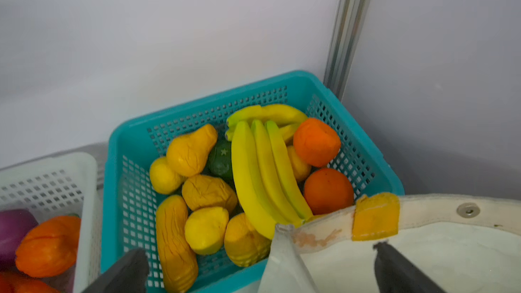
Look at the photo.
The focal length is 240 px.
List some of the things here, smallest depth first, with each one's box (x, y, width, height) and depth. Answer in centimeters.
1. orange pumpkin: [16, 215, 65, 63]; 29.7 cm
2. yellow squash: [224, 213, 47, 54]; 30.0 cm
3. yellow banana: [231, 121, 58, 118]; 30.7 cm
4. yellow lemon: [185, 207, 44, 48]; 31.6 cm
5. orange fruit: [304, 168, 50, 47]; 33.2 cm
6. yellow banana: [251, 119, 51, 108]; 33.3 cm
7. yellow banana: [266, 121, 47, 99]; 34.8 cm
8. orange fruit: [293, 118, 48, 50]; 34.8 cm
9. yellow squash: [182, 174, 56, 39]; 34.9 cm
10. yellow squash: [167, 124, 51, 53]; 36.2 cm
11. yellow lemon: [149, 157, 37, 38]; 37.4 cm
12. yellow lemon: [287, 145, 25, 37]; 37.5 cm
13. green avocado: [207, 140, 27, 43]; 38.2 cm
14. yellow banana: [225, 123, 76, 22]; 39.9 cm
15. yellow banana: [227, 104, 80, 24]; 41.6 cm

